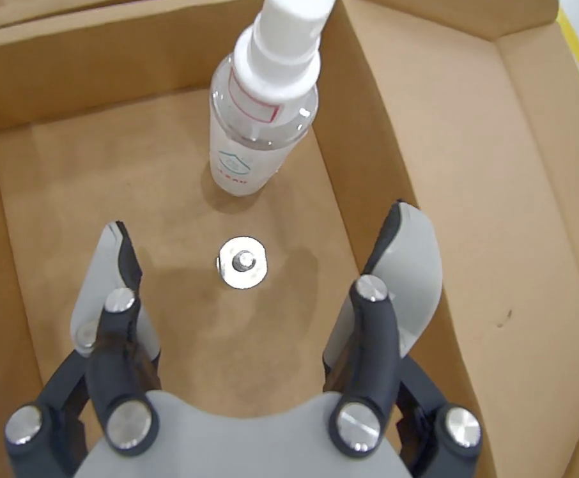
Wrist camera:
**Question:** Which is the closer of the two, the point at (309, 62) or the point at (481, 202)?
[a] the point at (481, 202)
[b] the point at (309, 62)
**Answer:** b

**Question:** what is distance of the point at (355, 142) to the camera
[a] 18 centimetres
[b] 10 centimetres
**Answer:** a

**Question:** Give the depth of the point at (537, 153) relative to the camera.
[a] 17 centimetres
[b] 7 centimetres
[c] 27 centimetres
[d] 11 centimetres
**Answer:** c

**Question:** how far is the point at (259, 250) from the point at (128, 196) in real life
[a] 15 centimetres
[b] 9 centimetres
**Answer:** b

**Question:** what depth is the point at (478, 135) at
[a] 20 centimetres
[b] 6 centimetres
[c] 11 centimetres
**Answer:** a

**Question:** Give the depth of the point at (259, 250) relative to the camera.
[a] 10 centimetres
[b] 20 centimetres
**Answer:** b

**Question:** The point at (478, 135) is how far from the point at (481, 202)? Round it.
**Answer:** 5 centimetres

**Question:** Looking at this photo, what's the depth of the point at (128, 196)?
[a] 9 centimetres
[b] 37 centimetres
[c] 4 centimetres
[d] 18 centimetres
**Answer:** d

